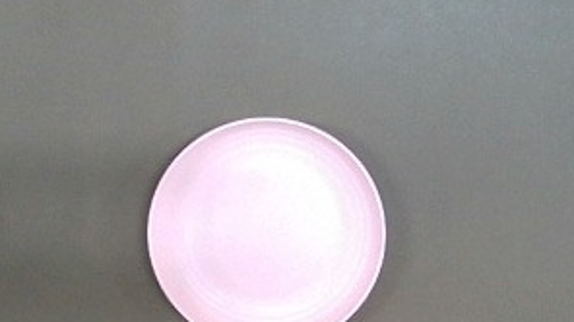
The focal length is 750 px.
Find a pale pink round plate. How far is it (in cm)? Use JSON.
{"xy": [268, 233], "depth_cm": 63.9}
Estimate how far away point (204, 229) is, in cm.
63.6
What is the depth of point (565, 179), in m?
0.639
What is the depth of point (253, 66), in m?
0.623
